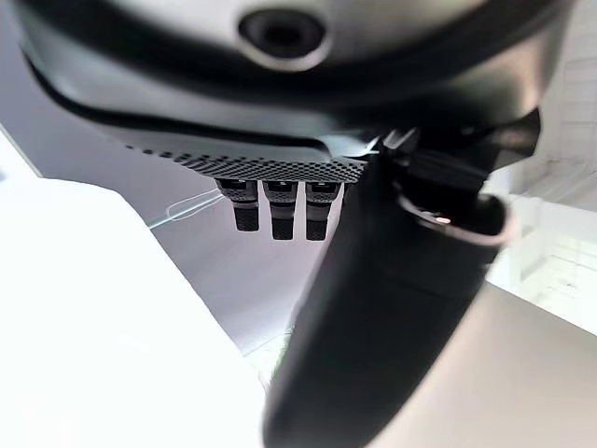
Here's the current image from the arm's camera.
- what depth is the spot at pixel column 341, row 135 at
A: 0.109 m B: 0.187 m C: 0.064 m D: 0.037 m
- C
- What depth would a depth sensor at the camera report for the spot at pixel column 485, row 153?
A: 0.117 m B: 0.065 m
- B
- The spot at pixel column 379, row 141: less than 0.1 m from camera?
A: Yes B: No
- A
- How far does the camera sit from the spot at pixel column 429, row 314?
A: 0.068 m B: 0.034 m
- A
